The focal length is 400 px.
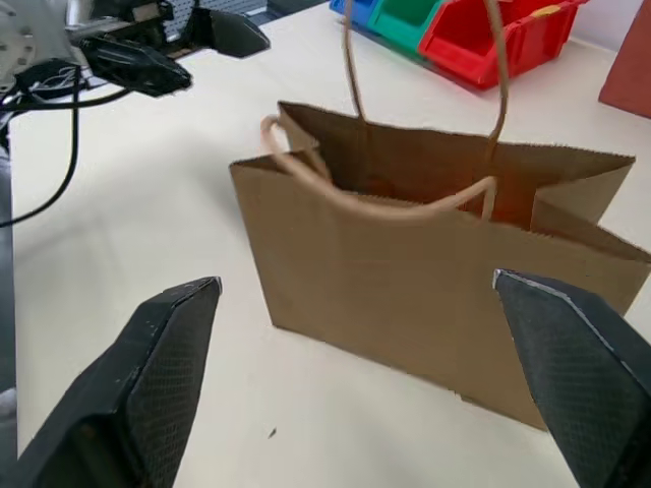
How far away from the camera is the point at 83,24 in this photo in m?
0.249

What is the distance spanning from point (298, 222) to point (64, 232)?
0.321m

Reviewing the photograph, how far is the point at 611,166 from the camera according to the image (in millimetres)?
182

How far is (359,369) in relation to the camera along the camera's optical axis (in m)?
0.286

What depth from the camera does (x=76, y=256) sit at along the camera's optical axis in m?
0.394

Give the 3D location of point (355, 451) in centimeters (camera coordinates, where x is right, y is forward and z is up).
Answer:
(2.2, 25.2, -13.1)

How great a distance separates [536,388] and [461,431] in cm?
19.2

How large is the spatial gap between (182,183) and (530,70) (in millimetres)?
464

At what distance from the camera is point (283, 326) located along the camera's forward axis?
0.311 m

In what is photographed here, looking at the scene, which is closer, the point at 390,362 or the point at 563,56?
the point at 390,362

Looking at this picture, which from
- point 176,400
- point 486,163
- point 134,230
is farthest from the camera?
point 134,230

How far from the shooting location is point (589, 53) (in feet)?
1.740

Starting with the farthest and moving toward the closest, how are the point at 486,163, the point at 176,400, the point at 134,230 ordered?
the point at 134,230 → the point at 486,163 → the point at 176,400

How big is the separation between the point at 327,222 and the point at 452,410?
0.501 ft

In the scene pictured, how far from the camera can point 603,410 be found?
6.3cm

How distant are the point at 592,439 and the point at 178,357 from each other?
0.073m

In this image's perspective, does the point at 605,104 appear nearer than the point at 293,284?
No

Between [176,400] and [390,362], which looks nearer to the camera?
[176,400]

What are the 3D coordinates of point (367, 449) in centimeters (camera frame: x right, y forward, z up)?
(3.0, 25.1, -13.0)

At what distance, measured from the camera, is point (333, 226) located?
0.213 m

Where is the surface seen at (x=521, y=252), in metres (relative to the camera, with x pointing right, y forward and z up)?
(0.087, 0.173, -0.004)

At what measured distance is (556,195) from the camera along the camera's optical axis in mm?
171
